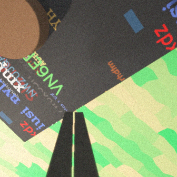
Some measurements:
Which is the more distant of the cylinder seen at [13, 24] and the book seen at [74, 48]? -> book
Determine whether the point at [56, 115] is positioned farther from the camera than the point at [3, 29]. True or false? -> True
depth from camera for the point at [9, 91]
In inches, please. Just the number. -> 8.2
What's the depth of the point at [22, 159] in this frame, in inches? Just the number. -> 11.5
